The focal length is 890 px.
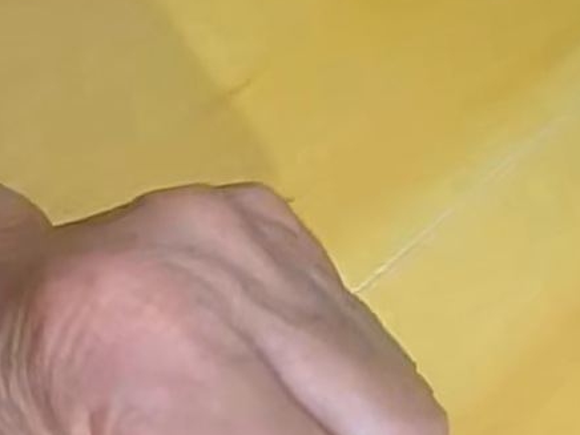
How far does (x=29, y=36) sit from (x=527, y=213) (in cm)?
16.2

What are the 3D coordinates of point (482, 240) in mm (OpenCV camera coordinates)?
(53, 6, 241)

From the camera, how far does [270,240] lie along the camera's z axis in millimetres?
144

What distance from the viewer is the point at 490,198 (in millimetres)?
246

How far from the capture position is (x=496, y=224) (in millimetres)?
243

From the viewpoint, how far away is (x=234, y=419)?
4.88 inches

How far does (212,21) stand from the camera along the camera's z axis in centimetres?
28.2

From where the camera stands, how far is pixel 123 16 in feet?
0.94

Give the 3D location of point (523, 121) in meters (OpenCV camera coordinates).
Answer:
(0.068, -0.028, 0.256)

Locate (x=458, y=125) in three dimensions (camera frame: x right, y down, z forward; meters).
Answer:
(0.049, -0.026, 0.255)

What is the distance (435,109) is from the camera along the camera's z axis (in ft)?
0.85

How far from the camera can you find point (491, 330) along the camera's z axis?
228 mm

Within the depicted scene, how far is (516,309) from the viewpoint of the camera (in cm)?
23.0
